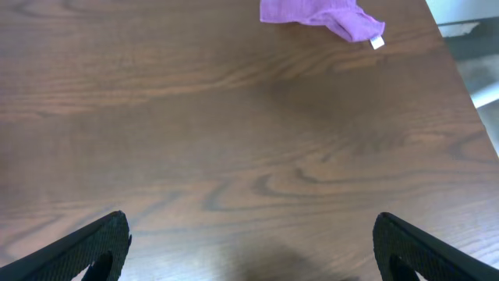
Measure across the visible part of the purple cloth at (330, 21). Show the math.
Real size ≈ 24.6 cm
Endpoints: (260, 21), (376, 21)
Apparent size = 376 − 260 = 116 px
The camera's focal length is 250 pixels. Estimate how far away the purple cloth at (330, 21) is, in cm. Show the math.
Depth = focal length × real size / apparent size = 250 × 24.6 / 116 = 53.0 cm
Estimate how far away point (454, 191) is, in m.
0.468
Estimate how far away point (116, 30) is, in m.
0.508
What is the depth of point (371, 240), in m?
0.436
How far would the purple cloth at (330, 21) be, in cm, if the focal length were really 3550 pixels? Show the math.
Depth = focal length × real size / apparent size = 3550 × 24.6 / 116 = 752.8 cm
